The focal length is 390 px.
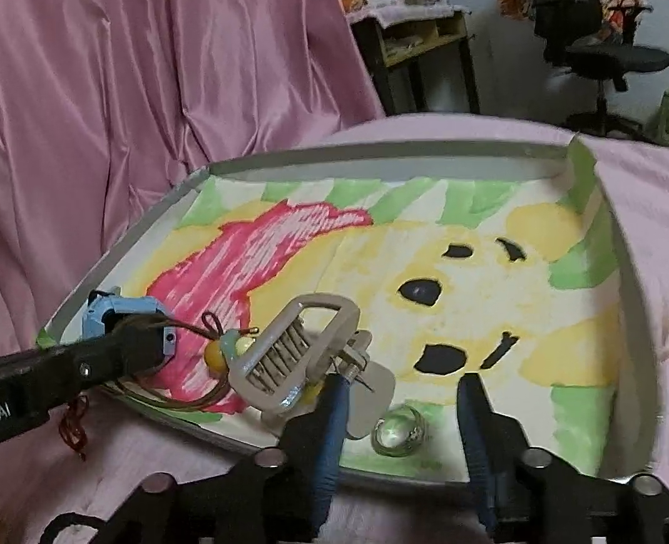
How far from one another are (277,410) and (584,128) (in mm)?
1857

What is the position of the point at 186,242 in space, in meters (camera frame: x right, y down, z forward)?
(-0.129, -0.026, 0.316)

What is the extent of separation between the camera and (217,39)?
75.7cm

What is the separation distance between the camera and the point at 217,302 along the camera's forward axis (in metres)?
0.240

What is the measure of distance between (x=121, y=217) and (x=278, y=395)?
48.7 centimetres

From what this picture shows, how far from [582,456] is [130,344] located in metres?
0.189

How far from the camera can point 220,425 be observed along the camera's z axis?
0.164 metres

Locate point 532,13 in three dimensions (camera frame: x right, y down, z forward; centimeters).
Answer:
(87.1, -125.6, 134.3)

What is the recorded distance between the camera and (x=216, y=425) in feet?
0.536

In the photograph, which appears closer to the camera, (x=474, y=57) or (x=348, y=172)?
(x=348, y=172)

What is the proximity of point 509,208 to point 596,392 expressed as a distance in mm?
150

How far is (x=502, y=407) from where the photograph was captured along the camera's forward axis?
0.135 metres

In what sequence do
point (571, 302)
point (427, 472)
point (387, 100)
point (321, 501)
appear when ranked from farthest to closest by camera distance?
point (387, 100)
point (571, 302)
point (427, 472)
point (321, 501)

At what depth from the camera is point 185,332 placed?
22.3 centimetres

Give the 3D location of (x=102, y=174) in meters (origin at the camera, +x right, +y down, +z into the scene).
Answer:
(-0.352, -0.145, 0.487)

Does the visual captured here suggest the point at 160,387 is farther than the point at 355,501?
Yes

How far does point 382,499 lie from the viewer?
0.396 ft

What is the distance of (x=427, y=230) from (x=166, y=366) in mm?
180

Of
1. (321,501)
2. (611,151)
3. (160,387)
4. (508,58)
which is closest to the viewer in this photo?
(321,501)

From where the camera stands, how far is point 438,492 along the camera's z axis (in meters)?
0.116

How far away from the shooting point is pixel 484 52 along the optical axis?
5.211 ft

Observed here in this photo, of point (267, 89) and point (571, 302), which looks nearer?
point (571, 302)

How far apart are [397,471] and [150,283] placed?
239mm
